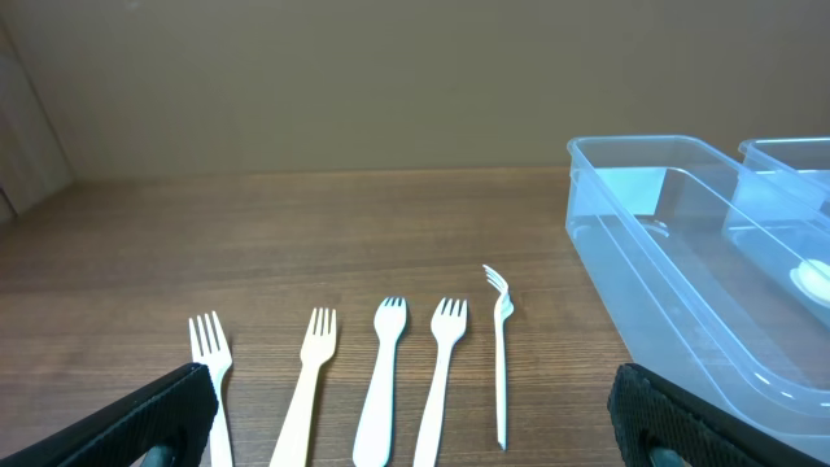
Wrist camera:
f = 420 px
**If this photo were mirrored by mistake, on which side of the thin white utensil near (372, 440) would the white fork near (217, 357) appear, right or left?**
Right.

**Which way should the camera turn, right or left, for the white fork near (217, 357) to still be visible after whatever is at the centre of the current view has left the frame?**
Left.

